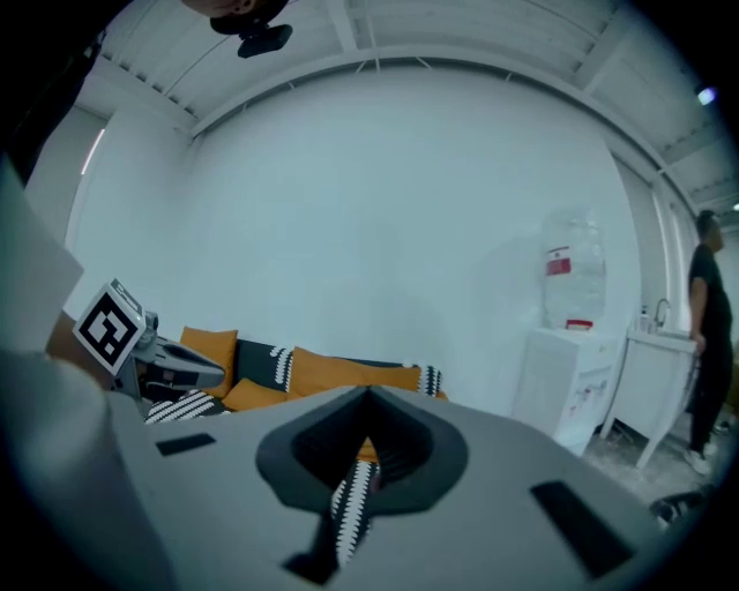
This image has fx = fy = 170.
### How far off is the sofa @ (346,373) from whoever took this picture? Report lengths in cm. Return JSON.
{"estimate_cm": 63.6}

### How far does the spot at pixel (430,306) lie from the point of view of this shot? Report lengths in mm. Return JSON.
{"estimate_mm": 734}

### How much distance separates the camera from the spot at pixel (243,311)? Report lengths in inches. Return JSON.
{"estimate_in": 36.4}

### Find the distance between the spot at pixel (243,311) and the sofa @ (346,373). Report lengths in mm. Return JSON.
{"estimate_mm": 772}

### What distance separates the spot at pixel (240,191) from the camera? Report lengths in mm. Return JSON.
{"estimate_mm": 920}

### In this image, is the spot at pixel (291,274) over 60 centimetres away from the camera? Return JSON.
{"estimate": true}

